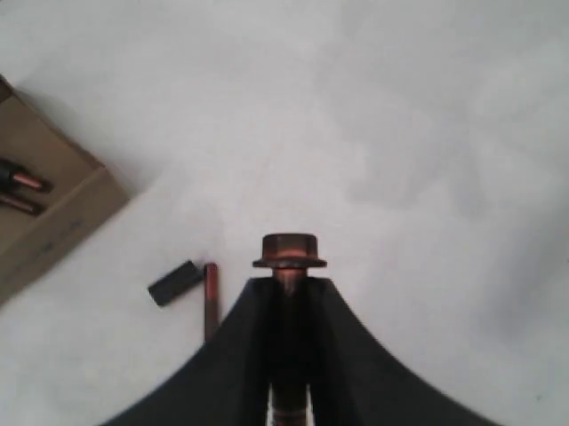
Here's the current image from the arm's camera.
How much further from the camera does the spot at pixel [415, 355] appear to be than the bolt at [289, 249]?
17.7 cm.
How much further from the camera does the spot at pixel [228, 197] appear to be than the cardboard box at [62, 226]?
4.4 cm.
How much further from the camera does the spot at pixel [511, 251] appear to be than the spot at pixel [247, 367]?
23.9 cm.
